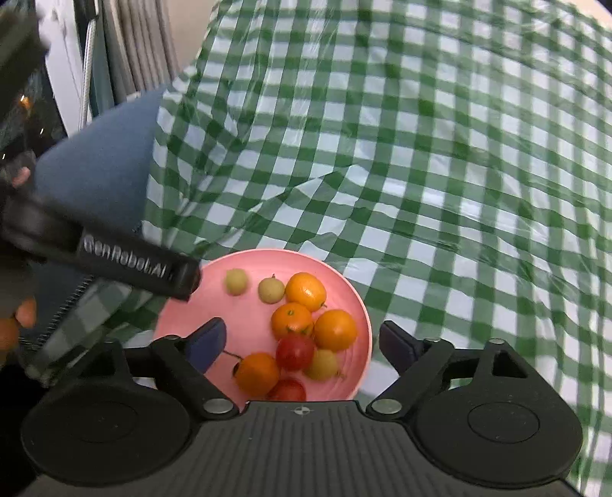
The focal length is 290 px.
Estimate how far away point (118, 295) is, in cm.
25.7
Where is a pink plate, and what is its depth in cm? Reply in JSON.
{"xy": [245, 314], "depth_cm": 27.7}
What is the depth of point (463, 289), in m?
0.292
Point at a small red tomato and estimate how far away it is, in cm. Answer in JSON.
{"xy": [294, 349], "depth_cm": 22.3}
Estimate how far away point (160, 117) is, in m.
0.327
